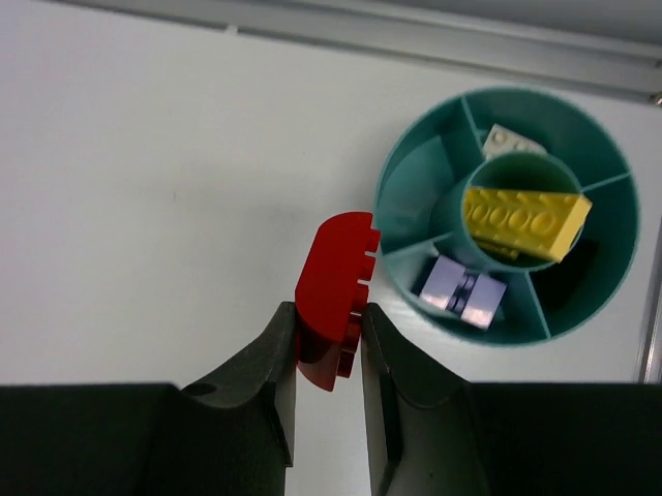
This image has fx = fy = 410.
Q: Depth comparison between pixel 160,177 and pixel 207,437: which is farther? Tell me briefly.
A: Pixel 160,177 sits farther back.
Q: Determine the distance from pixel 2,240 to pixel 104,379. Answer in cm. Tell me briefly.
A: The distance is about 14.8 cm.
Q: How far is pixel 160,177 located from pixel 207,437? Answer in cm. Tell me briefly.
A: Somewhere around 32.8 cm.
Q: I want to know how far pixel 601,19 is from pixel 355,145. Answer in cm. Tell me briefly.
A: It comes to 22.7 cm.
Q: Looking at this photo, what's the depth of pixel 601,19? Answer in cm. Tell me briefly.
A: Estimated at 32.8 cm.
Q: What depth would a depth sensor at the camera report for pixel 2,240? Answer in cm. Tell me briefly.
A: It's 34.0 cm away.
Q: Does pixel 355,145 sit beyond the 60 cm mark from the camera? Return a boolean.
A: False
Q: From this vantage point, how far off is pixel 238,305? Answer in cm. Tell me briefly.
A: I'd estimate 32.8 cm.
